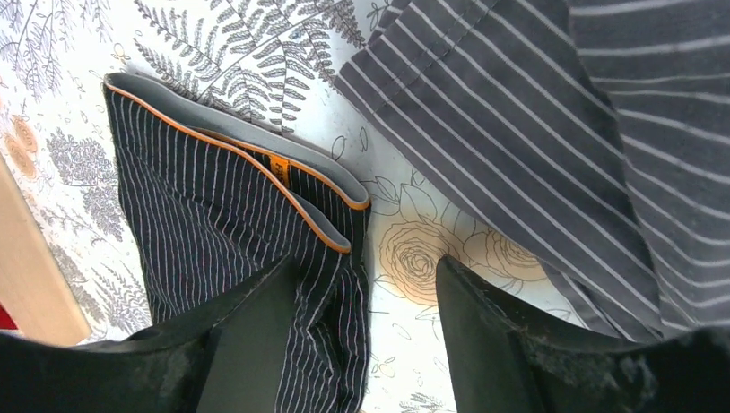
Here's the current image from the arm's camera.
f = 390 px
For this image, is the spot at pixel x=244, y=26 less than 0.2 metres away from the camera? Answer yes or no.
Yes
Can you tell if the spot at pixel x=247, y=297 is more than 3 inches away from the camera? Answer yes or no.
Yes
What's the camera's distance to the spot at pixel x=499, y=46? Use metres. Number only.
0.105
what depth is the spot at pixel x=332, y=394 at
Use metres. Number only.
0.221
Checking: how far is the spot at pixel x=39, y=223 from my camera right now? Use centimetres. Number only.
38.3
